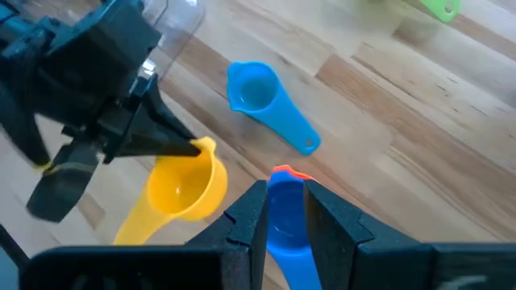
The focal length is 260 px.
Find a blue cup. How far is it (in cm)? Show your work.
Position in the image: (259, 97)
Edges: (227, 73), (311, 126)
Apparent span = √((311 − 227)² + (126 − 73)²) = 99 px
Real span ≈ 11.8 cm
Depth = focal length × real span / apparent span = 260 × 11.8 / 99 = 31.0 cm
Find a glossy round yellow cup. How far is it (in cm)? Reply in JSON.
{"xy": [185, 188], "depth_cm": 25.4}
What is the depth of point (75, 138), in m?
0.180
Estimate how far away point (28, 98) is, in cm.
15.9
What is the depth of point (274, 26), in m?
0.342
